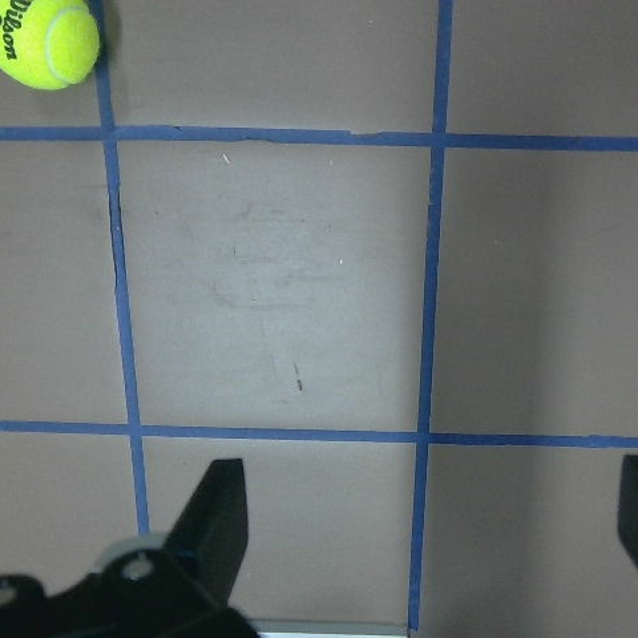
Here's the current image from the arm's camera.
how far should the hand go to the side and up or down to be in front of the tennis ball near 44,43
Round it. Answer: left: 0.22 m; up: 0.16 m
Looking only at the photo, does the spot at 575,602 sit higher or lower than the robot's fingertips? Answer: lower
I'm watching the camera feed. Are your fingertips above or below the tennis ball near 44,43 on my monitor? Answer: below
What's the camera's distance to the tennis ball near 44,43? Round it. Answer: 0.37 m
